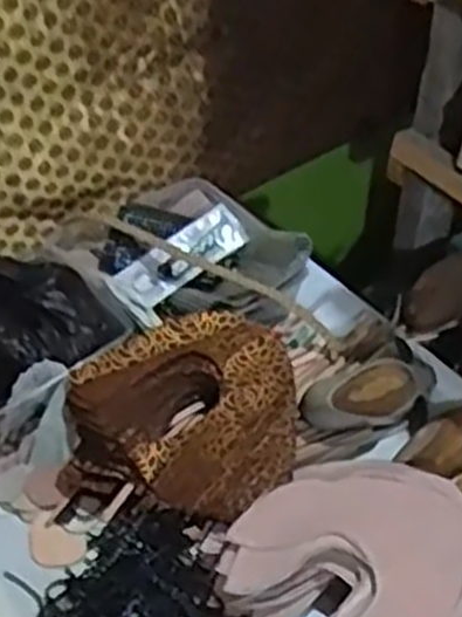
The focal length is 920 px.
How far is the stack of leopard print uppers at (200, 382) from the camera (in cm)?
77.6
